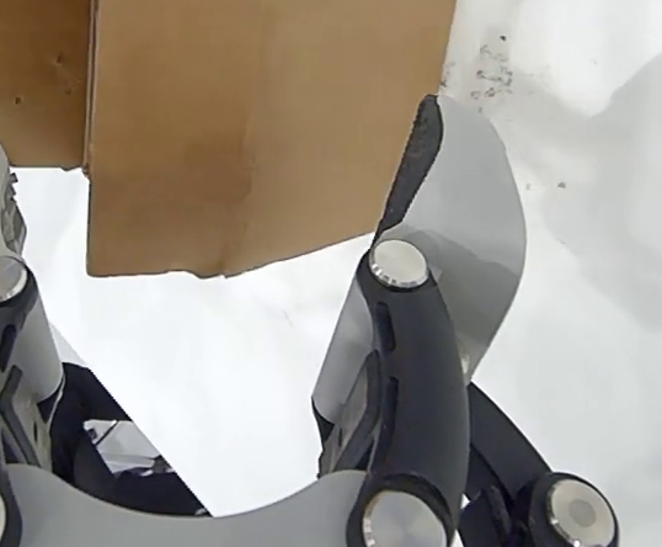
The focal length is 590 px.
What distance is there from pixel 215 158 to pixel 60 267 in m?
0.375

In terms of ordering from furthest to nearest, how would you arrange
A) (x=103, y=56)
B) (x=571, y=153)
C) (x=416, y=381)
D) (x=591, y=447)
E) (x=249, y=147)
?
(x=591, y=447) → (x=571, y=153) → (x=249, y=147) → (x=103, y=56) → (x=416, y=381)

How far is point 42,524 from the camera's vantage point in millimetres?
61

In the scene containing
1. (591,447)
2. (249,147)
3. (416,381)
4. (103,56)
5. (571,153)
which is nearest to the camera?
(416,381)

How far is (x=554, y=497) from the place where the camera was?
0.082 metres

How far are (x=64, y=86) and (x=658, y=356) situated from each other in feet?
0.583

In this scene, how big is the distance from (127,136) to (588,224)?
4.92 inches

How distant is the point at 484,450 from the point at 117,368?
1.280ft

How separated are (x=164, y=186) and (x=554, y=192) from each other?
109 mm

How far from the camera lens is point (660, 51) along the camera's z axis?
0.144 metres

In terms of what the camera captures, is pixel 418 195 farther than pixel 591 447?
No

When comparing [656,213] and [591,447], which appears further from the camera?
[591,447]

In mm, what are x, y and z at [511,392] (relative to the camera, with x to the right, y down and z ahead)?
(54, 36, 209)

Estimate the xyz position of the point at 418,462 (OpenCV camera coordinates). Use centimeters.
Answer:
(0.8, 2.0, 7.1)

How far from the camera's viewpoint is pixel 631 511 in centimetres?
19.5

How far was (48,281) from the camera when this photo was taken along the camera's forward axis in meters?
0.488

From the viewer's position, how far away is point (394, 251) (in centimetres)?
9.0

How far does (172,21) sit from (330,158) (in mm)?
66

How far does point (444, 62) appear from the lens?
0.180 metres

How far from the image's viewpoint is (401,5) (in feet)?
0.516

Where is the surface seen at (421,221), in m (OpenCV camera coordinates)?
(0.012, -0.008, 0.091)

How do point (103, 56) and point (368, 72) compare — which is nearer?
point (103, 56)

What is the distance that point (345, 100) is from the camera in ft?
0.521
